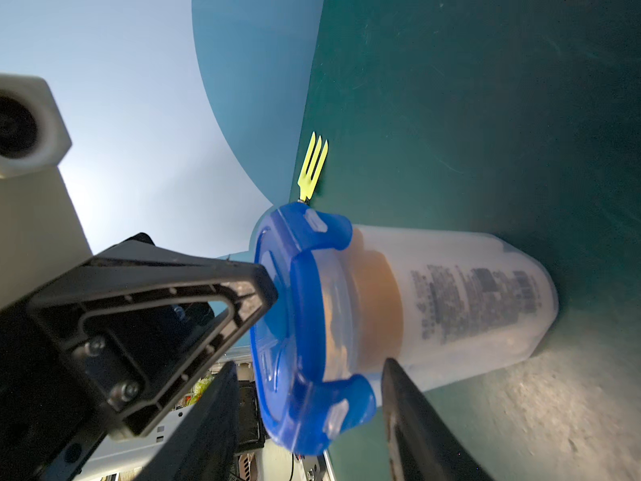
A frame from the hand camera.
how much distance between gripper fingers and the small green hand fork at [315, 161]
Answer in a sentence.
The gap is 382mm.

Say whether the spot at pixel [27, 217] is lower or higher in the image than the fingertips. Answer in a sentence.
In the image, the spot at pixel [27, 217] appears higher than the fingertips.

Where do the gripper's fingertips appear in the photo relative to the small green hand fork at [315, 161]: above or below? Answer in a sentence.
The gripper's fingertips appear below the small green hand fork at [315, 161] in the photo.

